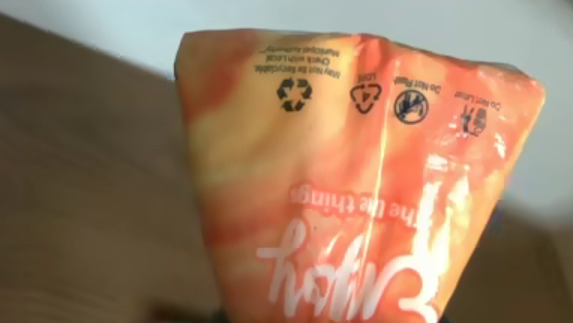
* **point (539, 269) depth estimate:** 96 cm
* **depth to point (56, 319):** 45 cm
* **point (461, 284) distance to camera:** 80 cm
* **point (185, 202) minus point (369, 220) depth:** 50 cm
* **distance point (56, 319) to point (369, 220):** 46 cm
* **camera range to point (551, 260):** 100 cm
* **point (219, 38) distance from viewpoint:** 8 cm
